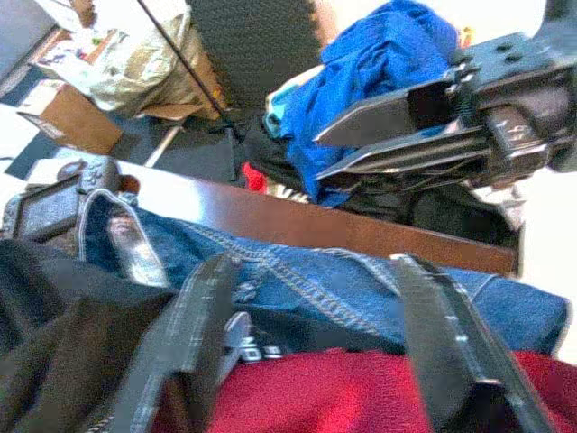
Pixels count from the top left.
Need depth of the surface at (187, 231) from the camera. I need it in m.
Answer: 0.318 m
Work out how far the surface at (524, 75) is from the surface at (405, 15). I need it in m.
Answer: 0.387 m
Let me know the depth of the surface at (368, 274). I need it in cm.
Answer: 25.6 cm
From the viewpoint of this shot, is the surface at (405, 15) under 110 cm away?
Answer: yes
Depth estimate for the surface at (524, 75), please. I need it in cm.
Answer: 14.4 cm
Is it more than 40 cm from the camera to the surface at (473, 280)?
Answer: no
